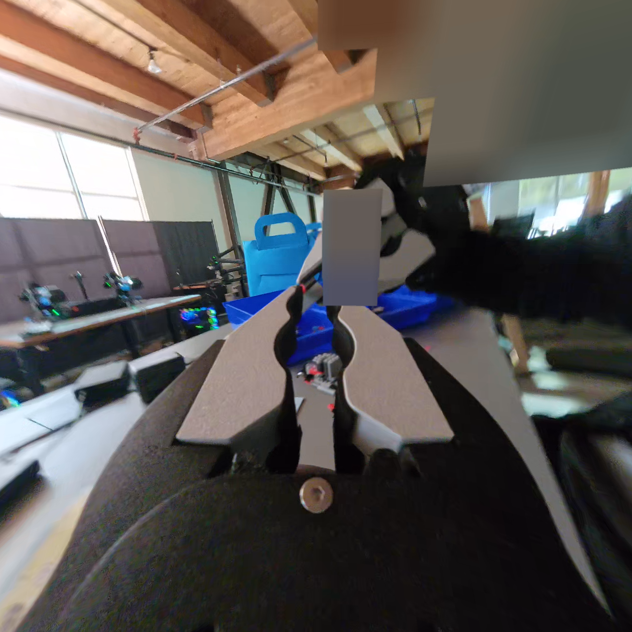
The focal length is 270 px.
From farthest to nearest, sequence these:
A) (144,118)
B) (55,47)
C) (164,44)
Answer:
(144,118) > (164,44) > (55,47)

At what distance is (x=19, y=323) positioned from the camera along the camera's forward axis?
2.265m

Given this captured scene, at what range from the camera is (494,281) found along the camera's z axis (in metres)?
0.263

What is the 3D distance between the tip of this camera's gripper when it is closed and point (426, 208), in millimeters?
116

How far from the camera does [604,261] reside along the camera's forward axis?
0.792 feet

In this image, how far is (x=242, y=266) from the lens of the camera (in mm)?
3996

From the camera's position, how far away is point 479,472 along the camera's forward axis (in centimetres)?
5.7

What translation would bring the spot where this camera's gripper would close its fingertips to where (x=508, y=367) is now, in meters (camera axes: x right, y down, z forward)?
(0.292, 0.095, 0.251)

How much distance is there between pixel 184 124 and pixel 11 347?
13.505ft

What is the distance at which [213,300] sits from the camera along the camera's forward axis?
3759 mm

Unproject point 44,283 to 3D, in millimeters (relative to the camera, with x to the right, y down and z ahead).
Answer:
(-2898, -343, 2835)

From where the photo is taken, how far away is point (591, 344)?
1892 millimetres

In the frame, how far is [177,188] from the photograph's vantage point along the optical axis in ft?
14.684

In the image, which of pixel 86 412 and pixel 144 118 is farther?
pixel 144 118

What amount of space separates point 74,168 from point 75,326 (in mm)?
2955

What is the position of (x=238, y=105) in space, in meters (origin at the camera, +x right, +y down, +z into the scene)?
(-1.196, -3.248, 4.092)

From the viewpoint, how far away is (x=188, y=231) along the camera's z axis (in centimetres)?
448.6

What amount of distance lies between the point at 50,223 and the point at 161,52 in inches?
91.77

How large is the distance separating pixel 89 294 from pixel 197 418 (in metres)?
4.148

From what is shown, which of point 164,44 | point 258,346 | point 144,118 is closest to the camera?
point 258,346

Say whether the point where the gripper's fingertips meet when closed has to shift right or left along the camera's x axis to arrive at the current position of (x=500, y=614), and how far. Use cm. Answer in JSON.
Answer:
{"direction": "right", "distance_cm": 2.6}

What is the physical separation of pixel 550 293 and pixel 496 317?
8.259 ft

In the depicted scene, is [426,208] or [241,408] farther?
[426,208]

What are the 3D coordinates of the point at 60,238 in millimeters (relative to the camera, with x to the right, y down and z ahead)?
(-2894, -878, 3002)

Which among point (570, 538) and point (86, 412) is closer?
point (570, 538)

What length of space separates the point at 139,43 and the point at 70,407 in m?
4.278

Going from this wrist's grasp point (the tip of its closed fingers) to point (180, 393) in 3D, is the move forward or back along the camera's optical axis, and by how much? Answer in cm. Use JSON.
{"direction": "back", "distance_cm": 7.7}
